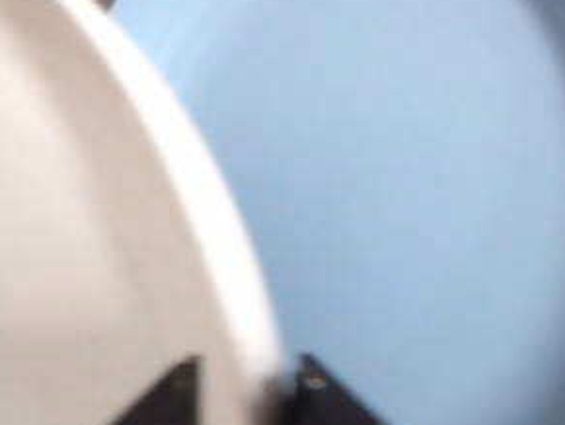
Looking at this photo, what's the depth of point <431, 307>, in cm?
around 25.1 centimetres

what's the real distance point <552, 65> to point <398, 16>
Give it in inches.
around 1.8 inches

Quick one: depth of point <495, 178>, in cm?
around 24.0 centimetres

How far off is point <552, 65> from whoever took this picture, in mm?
around 229 millimetres

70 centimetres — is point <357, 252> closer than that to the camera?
yes

